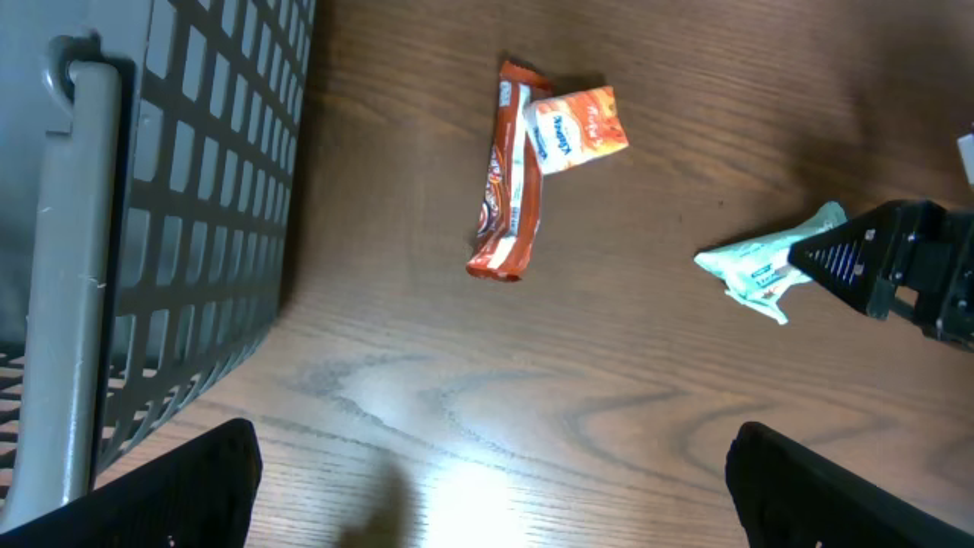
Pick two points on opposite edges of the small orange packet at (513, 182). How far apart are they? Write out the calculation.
True size ~ 16.8 cm
Endpoints: (497, 278), (533, 71)
Apparent size = sqrt((533 - 497)**2 + (278 - 71)**2) = 210 px
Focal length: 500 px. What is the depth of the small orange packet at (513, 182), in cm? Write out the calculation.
Depth = focal length * true size / apparent size = 500 * 16.8 / 210 = 40.0 cm
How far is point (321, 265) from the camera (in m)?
0.398
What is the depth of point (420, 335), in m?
0.404
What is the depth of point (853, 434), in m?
0.430
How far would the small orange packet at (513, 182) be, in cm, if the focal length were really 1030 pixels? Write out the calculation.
Depth = focal length * true size / apparent size = 1030 * 16.8 / 210 = 82.4 cm
